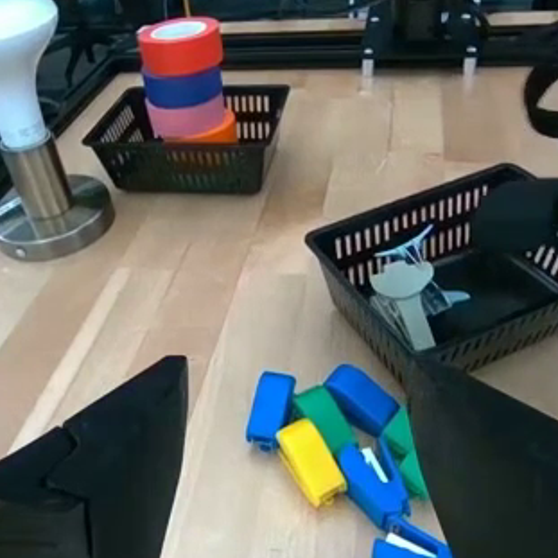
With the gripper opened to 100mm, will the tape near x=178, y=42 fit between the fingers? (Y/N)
Y.
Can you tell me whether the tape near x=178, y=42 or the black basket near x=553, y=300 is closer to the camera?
black basket
